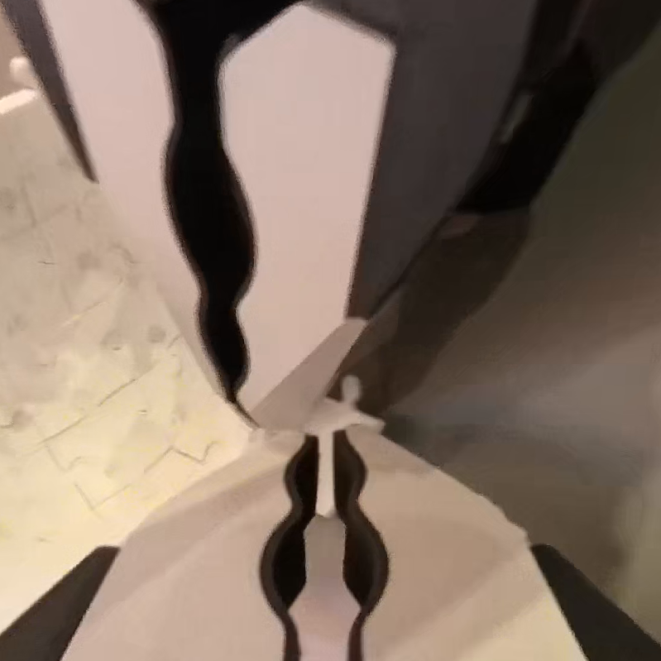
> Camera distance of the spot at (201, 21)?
About 109 millimetres
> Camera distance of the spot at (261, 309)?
About 121 millimetres
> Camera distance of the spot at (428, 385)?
About 151 millimetres
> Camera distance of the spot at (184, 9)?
About 106 millimetres
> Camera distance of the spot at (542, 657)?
About 70 millimetres
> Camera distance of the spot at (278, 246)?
About 110 millimetres
